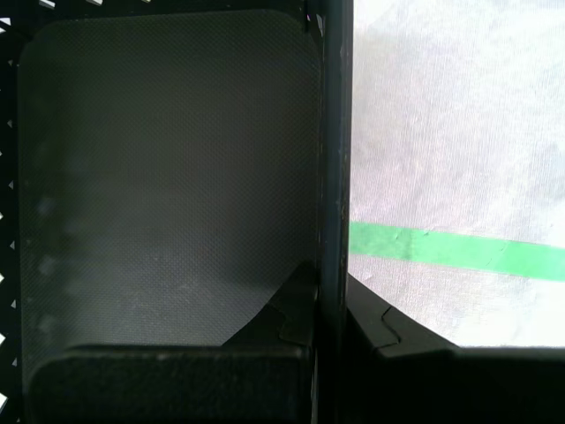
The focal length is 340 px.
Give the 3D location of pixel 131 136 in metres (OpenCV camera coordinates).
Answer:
(-0.072, -0.035, 0.156)

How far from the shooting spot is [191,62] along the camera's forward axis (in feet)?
0.494

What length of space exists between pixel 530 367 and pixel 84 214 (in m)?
0.175

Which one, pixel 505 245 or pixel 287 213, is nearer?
pixel 287 213

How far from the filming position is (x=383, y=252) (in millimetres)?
199

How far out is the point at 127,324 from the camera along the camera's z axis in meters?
0.158

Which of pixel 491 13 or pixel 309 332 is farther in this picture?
pixel 491 13

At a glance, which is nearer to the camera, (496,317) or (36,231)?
(36,231)

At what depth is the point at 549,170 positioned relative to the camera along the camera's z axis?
7.50 inches

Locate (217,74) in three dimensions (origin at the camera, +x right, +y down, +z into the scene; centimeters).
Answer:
(-3.1, -6.1, 14.9)

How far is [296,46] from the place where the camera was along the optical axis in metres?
0.143

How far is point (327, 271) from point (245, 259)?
0.248ft

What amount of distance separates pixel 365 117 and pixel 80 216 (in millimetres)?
160

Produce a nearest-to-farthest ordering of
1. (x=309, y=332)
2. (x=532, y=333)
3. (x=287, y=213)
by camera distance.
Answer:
(x=309, y=332) → (x=287, y=213) → (x=532, y=333)

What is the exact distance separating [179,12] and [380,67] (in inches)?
4.50

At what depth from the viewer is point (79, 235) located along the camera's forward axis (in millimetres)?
161

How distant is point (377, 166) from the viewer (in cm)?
20.0

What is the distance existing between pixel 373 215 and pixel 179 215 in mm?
109

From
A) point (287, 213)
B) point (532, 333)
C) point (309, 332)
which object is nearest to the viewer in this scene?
point (309, 332)

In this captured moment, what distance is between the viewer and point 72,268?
16.2 cm

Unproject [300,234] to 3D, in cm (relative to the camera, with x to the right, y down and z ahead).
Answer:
(0.5, 0.9, 14.6)

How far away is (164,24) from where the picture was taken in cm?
15.2

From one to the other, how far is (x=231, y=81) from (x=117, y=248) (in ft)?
0.302
